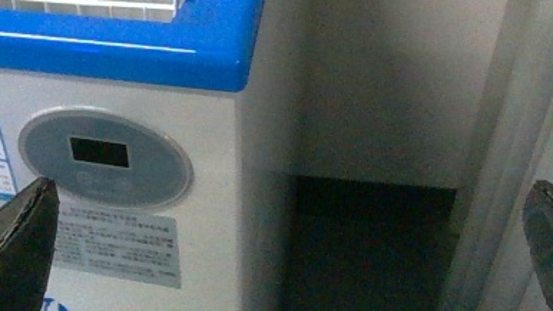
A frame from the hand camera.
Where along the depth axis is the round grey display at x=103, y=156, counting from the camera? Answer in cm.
Approx. 36 centimeters

